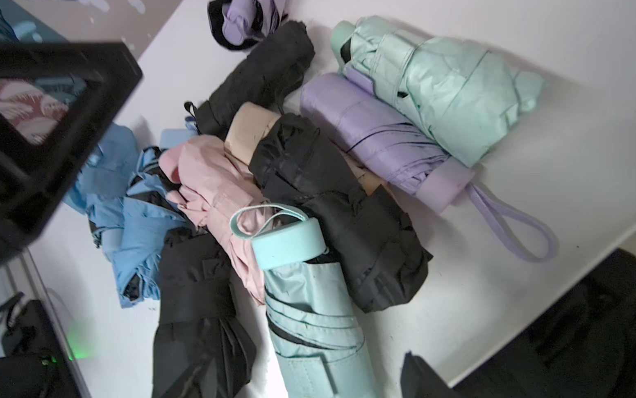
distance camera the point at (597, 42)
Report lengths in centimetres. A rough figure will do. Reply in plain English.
25 cm, roughly.
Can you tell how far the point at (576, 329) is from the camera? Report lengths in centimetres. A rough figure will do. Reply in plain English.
Close to 14 cm.
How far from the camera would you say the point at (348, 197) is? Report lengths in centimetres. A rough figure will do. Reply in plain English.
Roughly 20 cm.
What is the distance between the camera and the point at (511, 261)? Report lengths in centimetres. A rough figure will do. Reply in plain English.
Approximately 22 cm.
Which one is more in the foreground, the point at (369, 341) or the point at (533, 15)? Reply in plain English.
The point at (369, 341).
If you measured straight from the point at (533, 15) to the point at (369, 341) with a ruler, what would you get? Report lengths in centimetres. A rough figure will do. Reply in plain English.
It's about 32 cm.
